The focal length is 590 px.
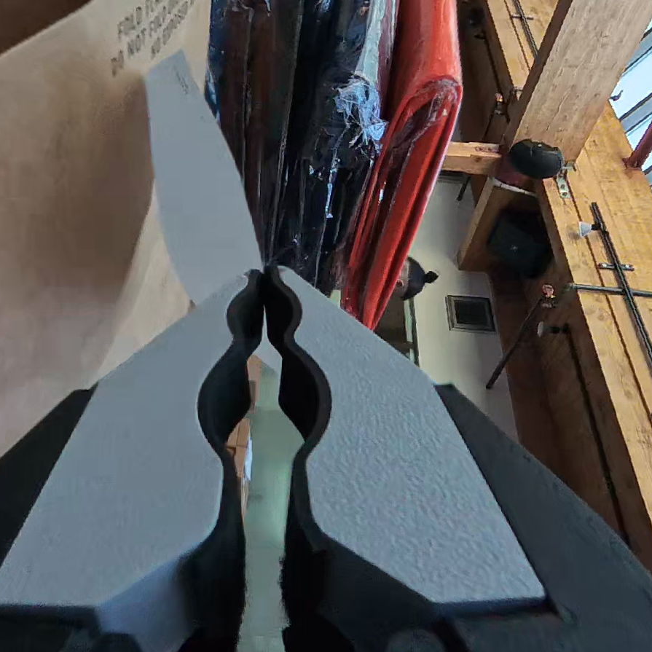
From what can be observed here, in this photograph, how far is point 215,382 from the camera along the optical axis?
9.7cm

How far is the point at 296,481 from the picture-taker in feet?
0.262

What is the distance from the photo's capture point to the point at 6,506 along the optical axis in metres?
0.072

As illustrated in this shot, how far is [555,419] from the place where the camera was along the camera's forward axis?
195.29 inches

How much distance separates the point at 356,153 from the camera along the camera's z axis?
0.467 m

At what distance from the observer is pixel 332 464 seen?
0.268ft
